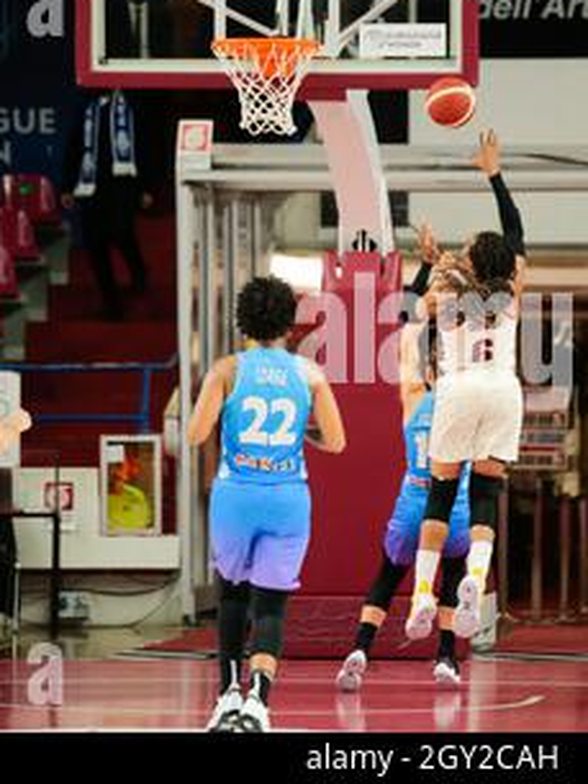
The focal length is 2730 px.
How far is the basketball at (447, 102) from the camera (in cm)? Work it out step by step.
Edge pixels: (450, 77), (450, 128)
True size ≈ 27.2 cm
Size in the image = 128 − 77 = 51 px
Depth = focal length × true size / size in the image = 2730 × 27.2 / 51 = 1456.0 cm
